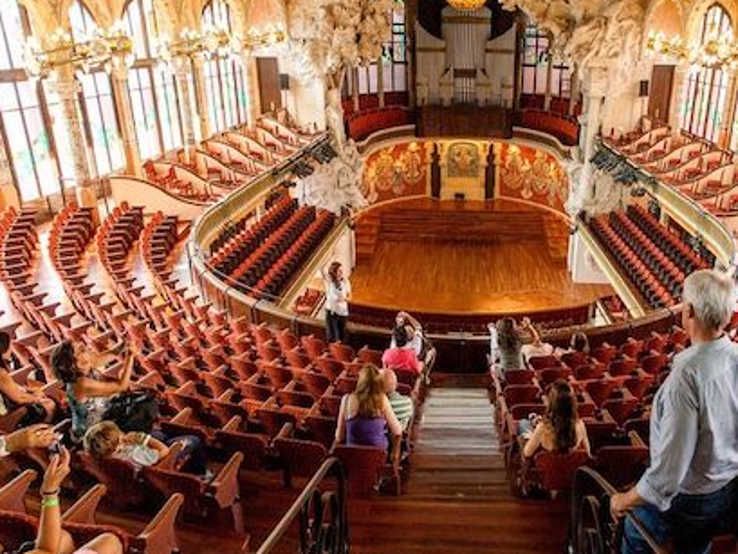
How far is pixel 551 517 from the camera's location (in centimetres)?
395

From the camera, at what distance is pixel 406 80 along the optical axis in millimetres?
23643

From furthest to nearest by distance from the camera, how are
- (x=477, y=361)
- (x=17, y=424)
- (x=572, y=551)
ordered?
(x=477, y=361), (x=17, y=424), (x=572, y=551)

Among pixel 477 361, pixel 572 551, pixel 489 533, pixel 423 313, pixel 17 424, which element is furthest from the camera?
pixel 423 313

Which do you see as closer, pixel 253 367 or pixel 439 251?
pixel 253 367

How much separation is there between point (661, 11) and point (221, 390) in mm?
20665

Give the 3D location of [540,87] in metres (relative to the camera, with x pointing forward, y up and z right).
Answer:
(23.02, 7.25, 6.59)

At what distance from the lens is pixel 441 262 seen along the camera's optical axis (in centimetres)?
2023

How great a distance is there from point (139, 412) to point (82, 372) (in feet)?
1.42

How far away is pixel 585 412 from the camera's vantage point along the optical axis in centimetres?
490

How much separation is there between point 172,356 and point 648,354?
5391 millimetres

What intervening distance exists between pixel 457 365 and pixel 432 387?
0.85m

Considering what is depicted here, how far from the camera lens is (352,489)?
4.36m

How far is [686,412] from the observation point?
2058mm

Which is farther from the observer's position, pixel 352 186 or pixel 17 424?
pixel 352 186

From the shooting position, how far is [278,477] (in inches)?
184

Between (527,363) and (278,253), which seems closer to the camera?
(527,363)

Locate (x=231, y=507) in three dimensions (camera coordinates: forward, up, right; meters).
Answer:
(4.02, -1.43, -0.82)

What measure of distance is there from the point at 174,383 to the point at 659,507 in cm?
510

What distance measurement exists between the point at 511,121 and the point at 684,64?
6.91 metres

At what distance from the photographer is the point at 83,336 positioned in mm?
7773

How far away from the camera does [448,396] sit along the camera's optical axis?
7.41 metres

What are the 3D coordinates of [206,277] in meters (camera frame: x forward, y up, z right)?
(10.63, 0.00, -2.59)
